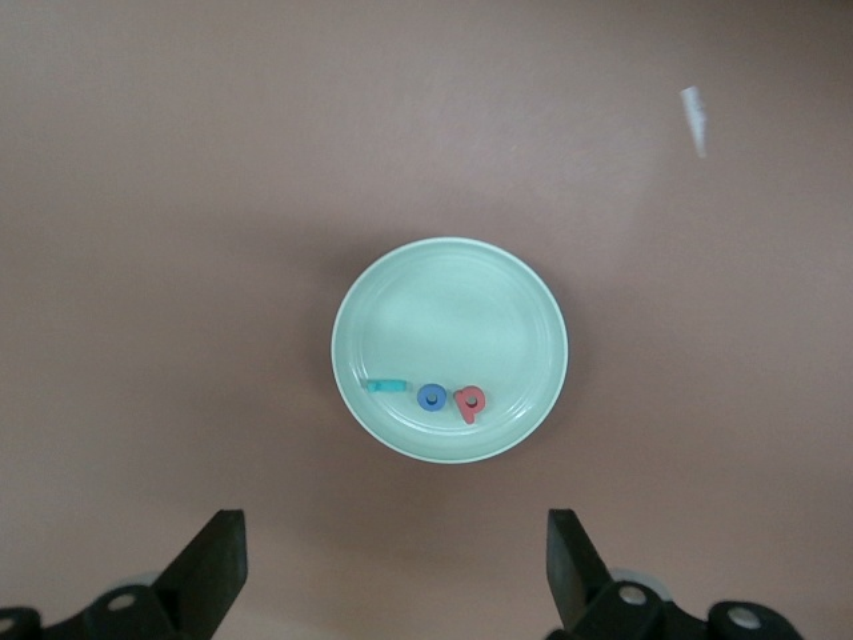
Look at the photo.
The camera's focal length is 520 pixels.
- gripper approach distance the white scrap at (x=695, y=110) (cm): 26
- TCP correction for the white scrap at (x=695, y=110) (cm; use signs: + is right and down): [22, -21]
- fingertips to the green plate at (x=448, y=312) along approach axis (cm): 29
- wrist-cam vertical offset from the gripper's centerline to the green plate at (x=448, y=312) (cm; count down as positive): -5
